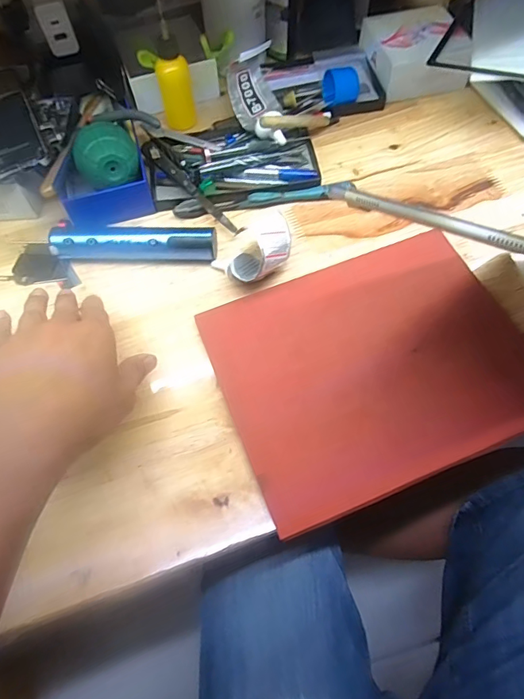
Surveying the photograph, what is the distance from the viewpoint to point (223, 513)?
318 millimetres

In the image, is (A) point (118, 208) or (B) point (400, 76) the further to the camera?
(B) point (400, 76)

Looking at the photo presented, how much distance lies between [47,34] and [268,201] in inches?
10.50

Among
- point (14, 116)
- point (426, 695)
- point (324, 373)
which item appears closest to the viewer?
point (324, 373)

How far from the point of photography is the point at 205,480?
0.328m

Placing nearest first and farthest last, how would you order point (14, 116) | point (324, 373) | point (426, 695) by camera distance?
1. point (324, 373)
2. point (14, 116)
3. point (426, 695)

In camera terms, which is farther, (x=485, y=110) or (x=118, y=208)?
(x=485, y=110)

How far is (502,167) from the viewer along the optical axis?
18.11 inches

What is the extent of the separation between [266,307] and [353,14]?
39.3cm

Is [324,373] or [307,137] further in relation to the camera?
[307,137]

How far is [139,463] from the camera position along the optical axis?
1.096 feet

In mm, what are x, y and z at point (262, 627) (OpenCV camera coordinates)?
(0, 236, 381)

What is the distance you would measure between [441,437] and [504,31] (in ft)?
1.397

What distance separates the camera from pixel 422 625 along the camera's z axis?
78.5 cm

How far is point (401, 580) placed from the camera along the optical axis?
2.643 ft

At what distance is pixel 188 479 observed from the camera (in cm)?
32.9

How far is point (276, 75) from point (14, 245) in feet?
1.167

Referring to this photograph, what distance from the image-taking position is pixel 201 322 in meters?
0.382

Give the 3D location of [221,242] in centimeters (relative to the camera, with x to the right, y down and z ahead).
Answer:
(-3.9, -10.4, 42.7)

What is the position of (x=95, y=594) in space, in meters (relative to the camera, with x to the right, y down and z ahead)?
(-0.111, 0.163, 0.298)

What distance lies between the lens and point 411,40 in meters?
0.482

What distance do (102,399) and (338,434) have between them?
0.591 feet

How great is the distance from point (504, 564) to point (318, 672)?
0.789ft
